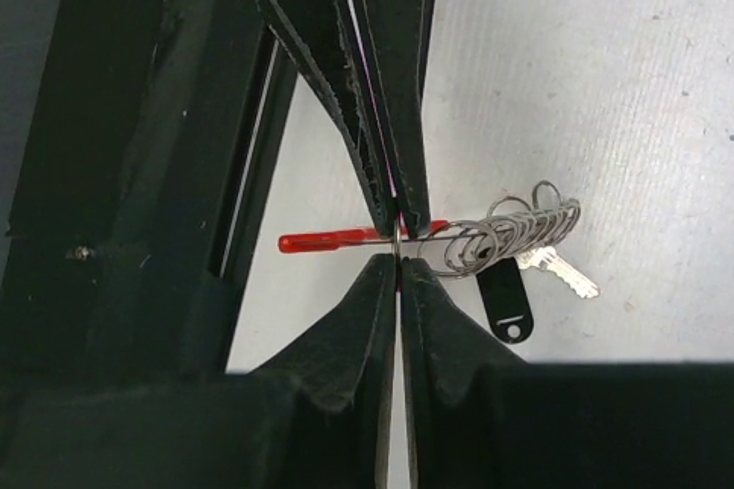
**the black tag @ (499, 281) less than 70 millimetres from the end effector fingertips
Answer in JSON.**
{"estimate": false}

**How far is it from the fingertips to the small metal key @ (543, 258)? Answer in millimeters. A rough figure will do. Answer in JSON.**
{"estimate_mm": 162}

